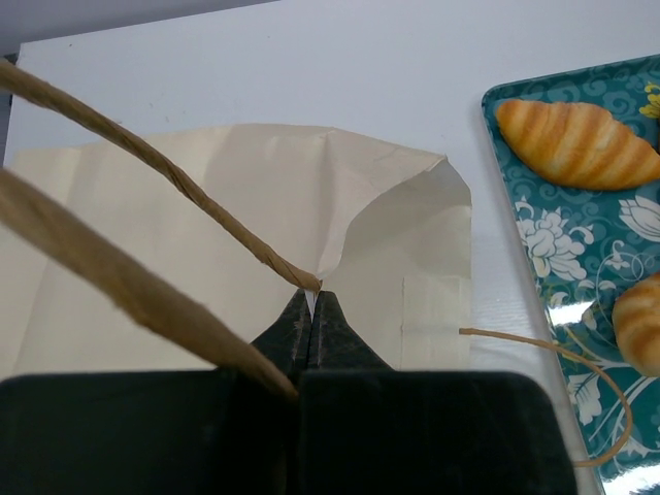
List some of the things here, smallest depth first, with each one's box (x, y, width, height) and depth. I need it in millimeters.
1. croissant bread: [612, 273, 48, 103]; 276 mm
2. croissant bread: [496, 99, 164, 92]; 323 mm
3. teal floral tray: [483, 56, 177, 439]; 341 mm

